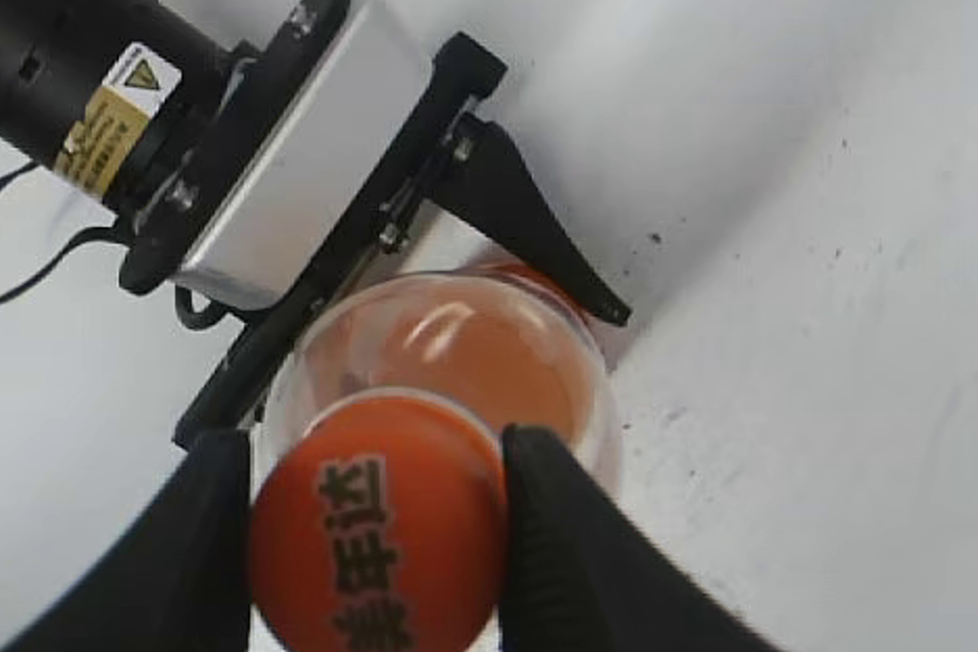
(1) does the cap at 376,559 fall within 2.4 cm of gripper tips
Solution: Yep.
